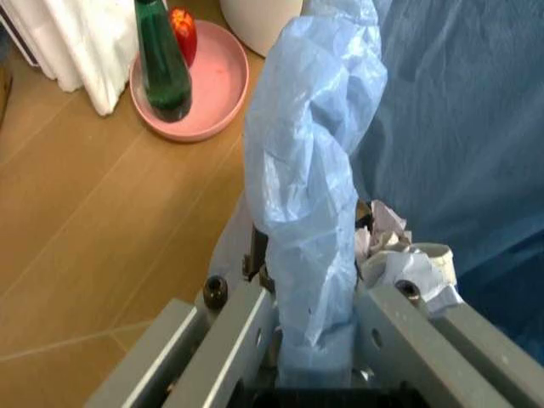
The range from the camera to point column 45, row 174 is 0.448 m.
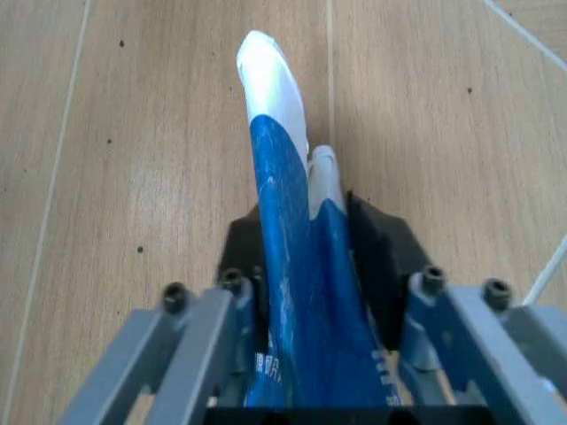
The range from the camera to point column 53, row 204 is 0.169 m.
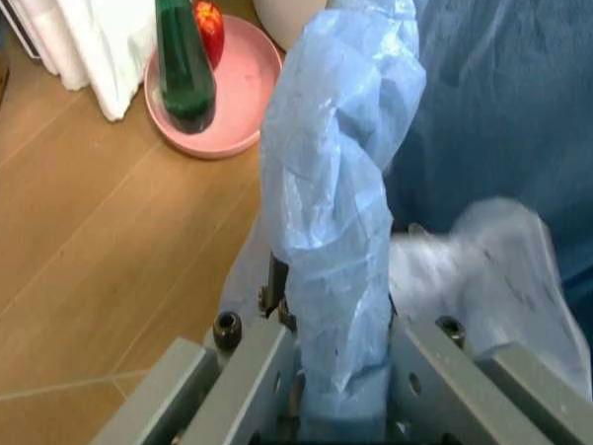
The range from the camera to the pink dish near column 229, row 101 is 0.515 m.
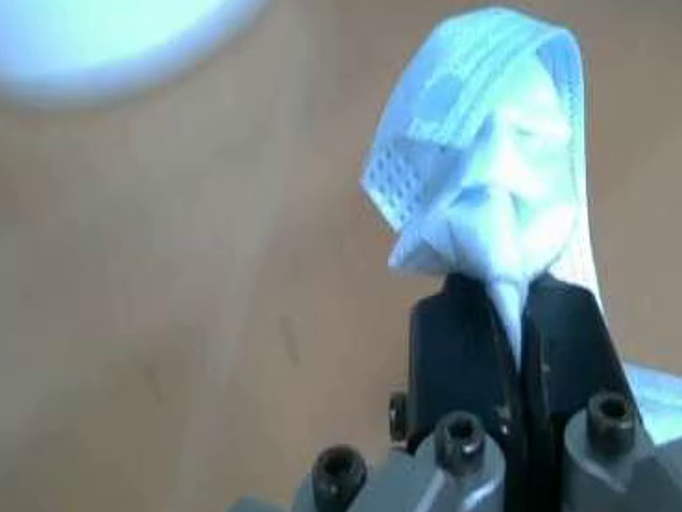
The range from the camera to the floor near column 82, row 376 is 0.409 m.
